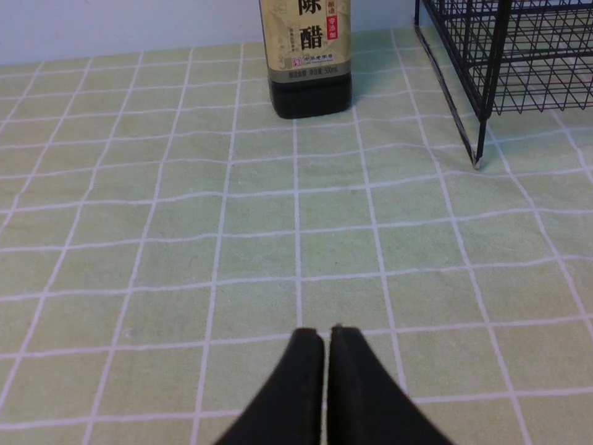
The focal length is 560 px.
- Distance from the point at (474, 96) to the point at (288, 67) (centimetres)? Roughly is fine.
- 14 cm.
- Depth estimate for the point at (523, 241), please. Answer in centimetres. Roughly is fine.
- 34 cm.
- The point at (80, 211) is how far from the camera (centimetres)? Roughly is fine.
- 40 cm.
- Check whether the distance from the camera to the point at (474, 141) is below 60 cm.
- Yes.
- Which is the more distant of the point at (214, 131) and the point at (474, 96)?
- The point at (214, 131).
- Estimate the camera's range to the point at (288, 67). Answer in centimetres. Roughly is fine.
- 43 cm.
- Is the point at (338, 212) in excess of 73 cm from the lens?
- No.
